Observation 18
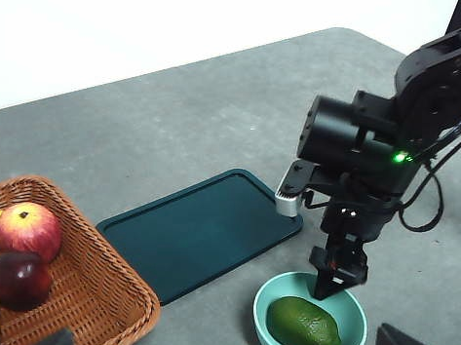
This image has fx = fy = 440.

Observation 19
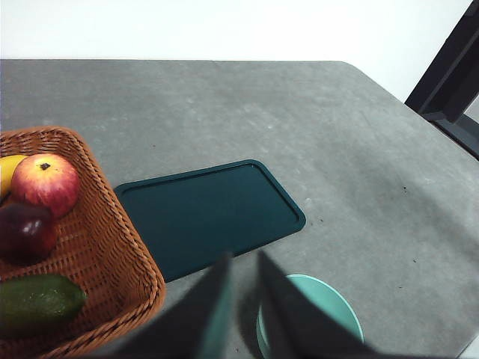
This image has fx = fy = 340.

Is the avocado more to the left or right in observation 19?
Left
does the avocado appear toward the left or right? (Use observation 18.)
Right
